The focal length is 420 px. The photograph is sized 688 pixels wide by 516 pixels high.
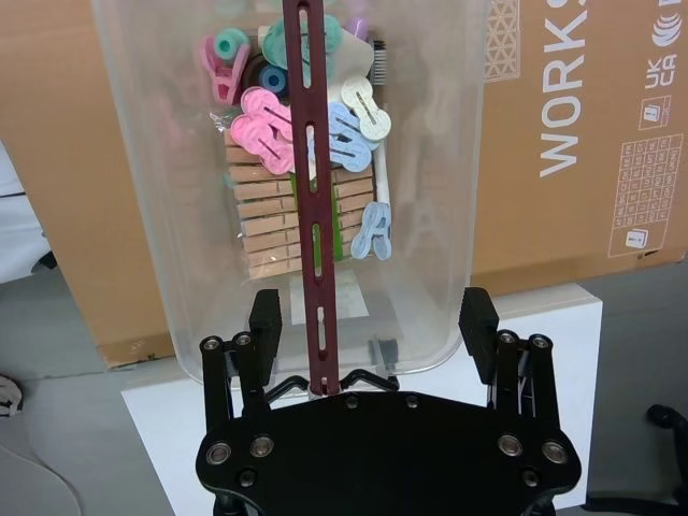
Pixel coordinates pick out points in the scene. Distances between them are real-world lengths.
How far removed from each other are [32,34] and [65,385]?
0.966m

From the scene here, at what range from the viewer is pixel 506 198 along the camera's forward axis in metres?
0.415

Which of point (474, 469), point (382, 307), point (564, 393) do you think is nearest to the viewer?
point (474, 469)

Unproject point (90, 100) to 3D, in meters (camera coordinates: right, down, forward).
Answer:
(-0.210, -0.132, 0.350)

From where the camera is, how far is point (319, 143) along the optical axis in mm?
207

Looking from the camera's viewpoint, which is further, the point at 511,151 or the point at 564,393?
the point at 564,393

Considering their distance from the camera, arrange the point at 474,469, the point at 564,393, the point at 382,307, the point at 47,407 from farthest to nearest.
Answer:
1. the point at 47,407
2. the point at 564,393
3. the point at 382,307
4. the point at 474,469

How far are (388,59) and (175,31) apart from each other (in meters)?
0.168

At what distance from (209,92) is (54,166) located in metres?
0.157

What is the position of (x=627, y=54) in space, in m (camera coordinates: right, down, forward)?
(0.252, -0.181, 0.370)

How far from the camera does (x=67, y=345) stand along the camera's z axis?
3.265 ft

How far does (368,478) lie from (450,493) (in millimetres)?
19

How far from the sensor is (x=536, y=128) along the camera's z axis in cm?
38.9

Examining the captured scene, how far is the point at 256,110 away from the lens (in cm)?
30.5

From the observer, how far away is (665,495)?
52.57 inches

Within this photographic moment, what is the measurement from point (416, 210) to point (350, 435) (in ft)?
1.026

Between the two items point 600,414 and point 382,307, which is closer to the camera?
point 382,307

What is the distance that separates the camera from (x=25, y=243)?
0.633 meters

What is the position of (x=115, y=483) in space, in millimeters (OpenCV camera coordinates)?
(-633, 627, 1166)

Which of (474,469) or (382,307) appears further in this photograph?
(382,307)

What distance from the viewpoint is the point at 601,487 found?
132.8 centimetres

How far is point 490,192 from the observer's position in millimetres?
412

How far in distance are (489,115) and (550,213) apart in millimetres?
123
